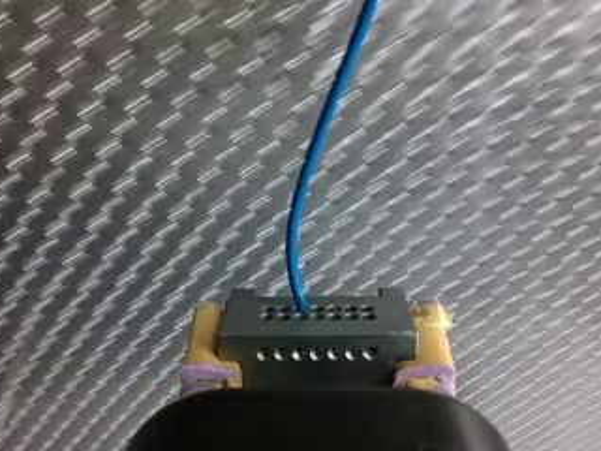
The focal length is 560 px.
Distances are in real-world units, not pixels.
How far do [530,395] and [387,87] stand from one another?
283 millimetres

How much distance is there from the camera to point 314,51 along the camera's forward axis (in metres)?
0.24

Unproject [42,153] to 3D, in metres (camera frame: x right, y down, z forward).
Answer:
(-0.114, -0.032, 0.255)

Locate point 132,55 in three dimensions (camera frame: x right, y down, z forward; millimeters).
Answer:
(-67, -68, 231)

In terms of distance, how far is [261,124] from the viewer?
0.26 meters

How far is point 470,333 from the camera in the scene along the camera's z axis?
36.3cm

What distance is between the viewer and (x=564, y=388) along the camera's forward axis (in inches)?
16.28

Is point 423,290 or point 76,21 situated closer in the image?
point 76,21

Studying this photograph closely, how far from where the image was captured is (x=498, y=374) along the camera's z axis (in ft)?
1.30

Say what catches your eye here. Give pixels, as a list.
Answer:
- blue cable [318,141]
- dark connector [316,329]

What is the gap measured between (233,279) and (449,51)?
0.529 ft

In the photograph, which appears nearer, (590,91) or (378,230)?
(590,91)

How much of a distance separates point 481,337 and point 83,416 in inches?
10.66

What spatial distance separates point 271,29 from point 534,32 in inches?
4.37

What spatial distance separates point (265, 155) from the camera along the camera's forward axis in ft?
0.87

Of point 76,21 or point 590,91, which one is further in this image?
point 590,91

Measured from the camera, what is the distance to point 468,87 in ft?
0.83

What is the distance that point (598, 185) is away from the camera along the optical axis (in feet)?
0.97
